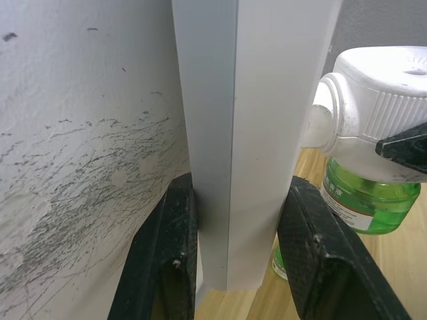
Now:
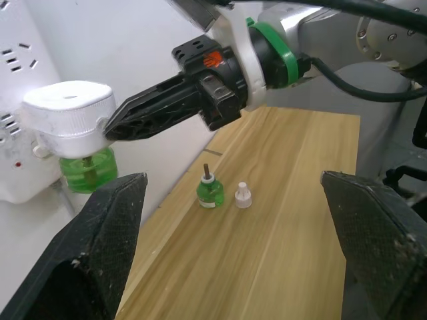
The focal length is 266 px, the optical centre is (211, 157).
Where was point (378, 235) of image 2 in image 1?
on the gripper
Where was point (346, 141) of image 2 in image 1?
out of view
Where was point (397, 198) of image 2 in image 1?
on the gripper
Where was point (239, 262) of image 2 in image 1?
out of view
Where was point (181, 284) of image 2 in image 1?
out of view
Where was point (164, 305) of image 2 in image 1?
out of view
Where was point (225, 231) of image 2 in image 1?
out of view
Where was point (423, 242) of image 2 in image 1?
on the gripper
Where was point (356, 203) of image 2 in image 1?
on the gripper
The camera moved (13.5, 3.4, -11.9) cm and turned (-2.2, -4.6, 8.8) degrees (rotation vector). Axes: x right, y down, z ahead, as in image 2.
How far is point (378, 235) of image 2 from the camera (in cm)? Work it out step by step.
Same point in image 1: it moves with the camera, so can't triangulate
Estimated depth ≈ 7.0 cm
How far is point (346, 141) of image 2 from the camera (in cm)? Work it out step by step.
Same point in image 1: out of view, so can't triangulate
Estimated depth ≈ 51.8 cm
